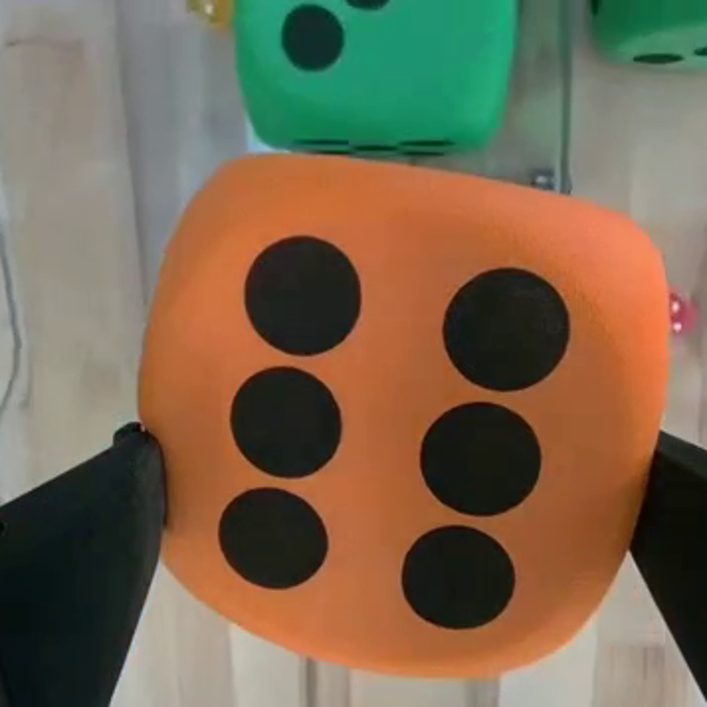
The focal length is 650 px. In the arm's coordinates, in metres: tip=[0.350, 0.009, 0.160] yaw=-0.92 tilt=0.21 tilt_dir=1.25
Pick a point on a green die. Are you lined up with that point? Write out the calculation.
Green die: pixel (373, 76)
Where the gripper would land: (404, 467)
Error right in the picture ~ -0.012 m
Error up in the picture ~ 0.081 m
Picture right, in the arm's axes = (cos(yaw), sin(yaw)) = (cos(-0.92), sin(-0.92)) = (0.606, -0.796)
Picture up, in the arm's axes = (-sin(yaw), cos(yaw)) = (0.796, 0.606)
Move = error right * picture right + error up * picture up = -0.012 * (0.606, -0.796) + 0.081 * (0.796, 0.606) = (0.057, 0.059) m
Goal = tip + move = (0.350, 0.009) + (0.057, 0.059) = (0.407, 0.068) m
Length of the move = sqrt(0.057**2 + 0.059**2) = 0.082 m
Lined up (within 0.02 m)? 0.082 >= 0.02, so no
